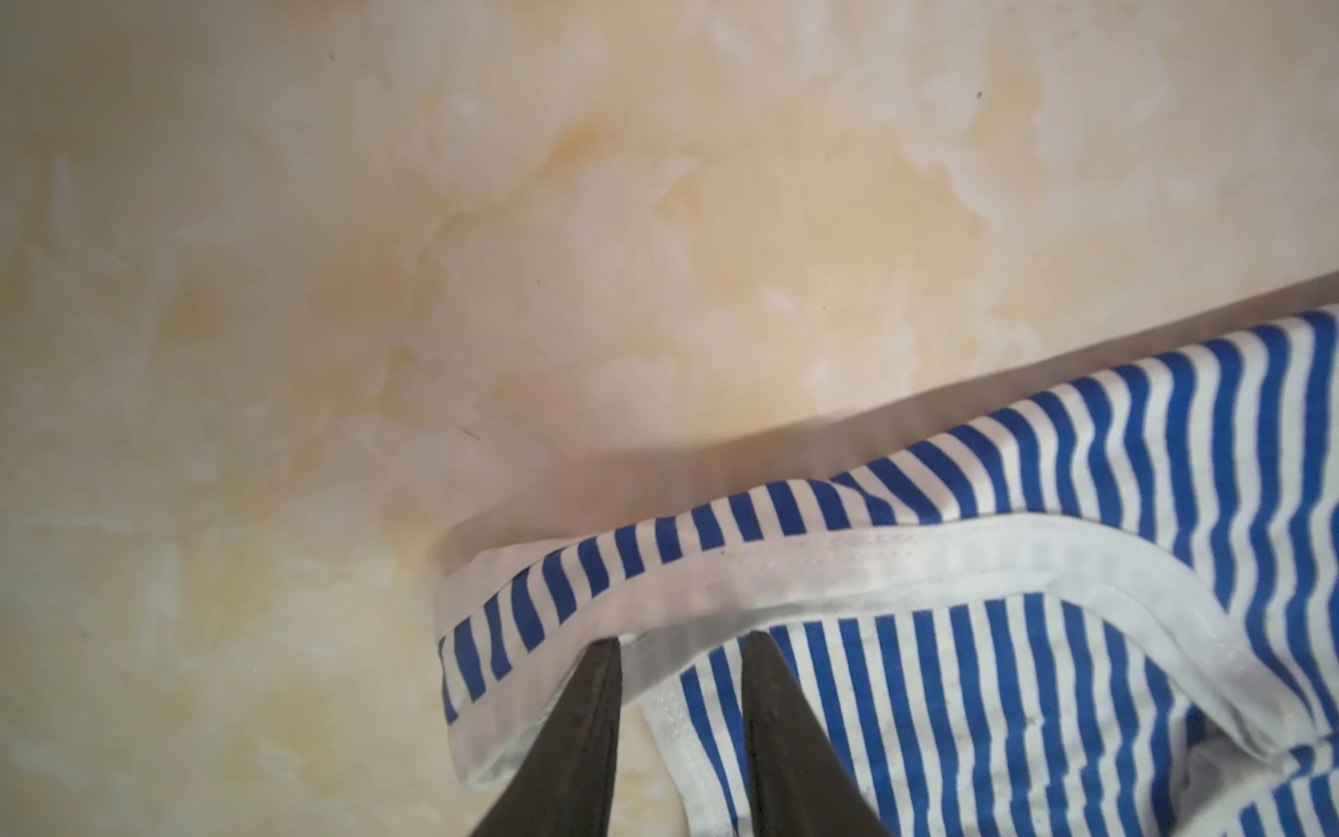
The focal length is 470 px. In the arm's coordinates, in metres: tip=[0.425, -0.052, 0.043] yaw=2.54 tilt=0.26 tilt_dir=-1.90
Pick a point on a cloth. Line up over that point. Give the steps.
Cloth: at (1043, 602)
Spot straight below the gripper: (677, 575)
Gap right in the image ~ 0.093 m
Gap up in the image ~ -0.001 m
Image right, in the arm's axes = (cos(yaw), sin(yaw)) = (cos(2.54), sin(2.54)) = (-0.824, 0.566)
Image up, in the arm's axes = (-sin(yaw), cos(yaw)) = (-0.566, -0.824)
Move = gap right * image right + gap up * image up = 0.093 * (-0.824, 0.566) + (-0.001) * (-0.566, -0.824) = (-0.076, 0.053) m
Target = tip + move = (0.425, -0.052) + (-0.076, 0.053) = (0.349, 0.001) m
Length of the move = sqrt((-0.076)**2 + 0.053**2) = 0.093 m
Already lined up (within 0.02 m)? 0.093 >= 0.02, so no
